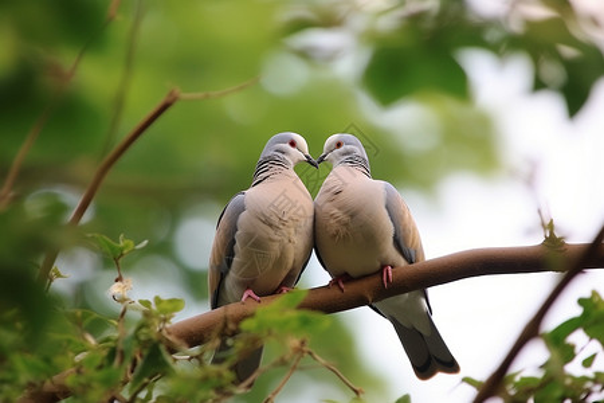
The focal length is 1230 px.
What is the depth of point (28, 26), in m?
0.751
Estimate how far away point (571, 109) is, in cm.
81.8
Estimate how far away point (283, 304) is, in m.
0.899
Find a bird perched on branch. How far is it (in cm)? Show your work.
Position in the image: (262, 235)
Opposite edges: (238, 378), (294, 133)
Apparent size = √((294 − 238)² + (378 − 133)²) = 251 px
Actual size ≈ 28.0 cm
Distance from the camera = focal length × actual size / apparent size = 1230 × 28.0 / 251 = 137.2 cm
